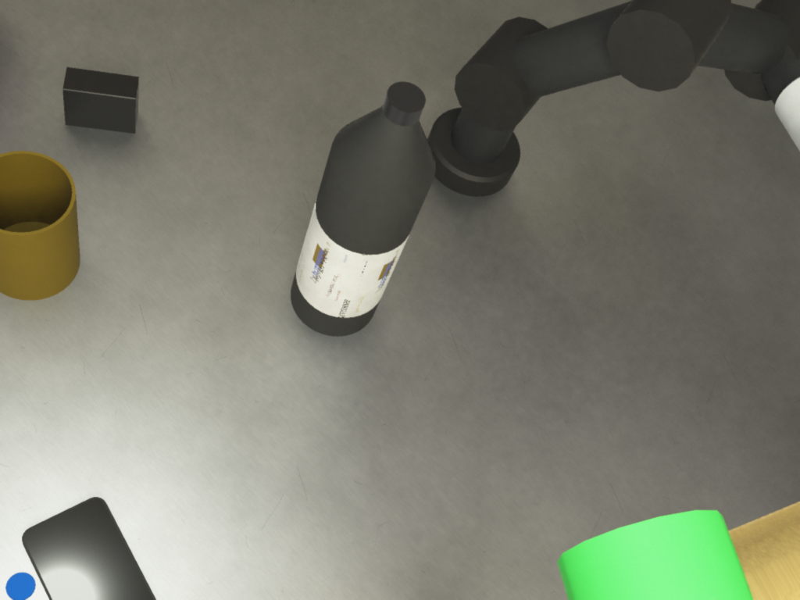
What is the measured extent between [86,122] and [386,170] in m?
0.41

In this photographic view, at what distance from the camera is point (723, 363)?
3.612 feet

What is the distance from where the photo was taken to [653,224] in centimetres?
117.4

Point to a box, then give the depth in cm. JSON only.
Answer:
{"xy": [101, 100], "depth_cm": 102.0}

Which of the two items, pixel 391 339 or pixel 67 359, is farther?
pixel 391 339

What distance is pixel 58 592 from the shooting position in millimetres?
823

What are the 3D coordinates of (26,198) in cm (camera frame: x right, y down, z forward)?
(-34.9, -9.5, 95.2)

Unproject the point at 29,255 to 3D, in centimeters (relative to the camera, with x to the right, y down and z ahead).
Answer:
(-32.2, -3.9, 88.3)

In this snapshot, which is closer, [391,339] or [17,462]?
[17,462]

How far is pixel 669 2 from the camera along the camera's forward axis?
84.6 centimetres

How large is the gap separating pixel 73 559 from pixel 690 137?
2.831 feet

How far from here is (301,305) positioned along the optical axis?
0.99 metres

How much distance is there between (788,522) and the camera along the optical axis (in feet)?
1.42

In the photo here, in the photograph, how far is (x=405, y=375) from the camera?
3.291 ft

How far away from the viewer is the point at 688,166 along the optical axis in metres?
1.23

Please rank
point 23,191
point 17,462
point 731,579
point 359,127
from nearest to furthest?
1. point 731,579
2. point 359,127
3. point 17,462
4. point 23,191

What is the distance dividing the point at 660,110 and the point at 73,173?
27.84 inches

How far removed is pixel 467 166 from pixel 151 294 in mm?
365
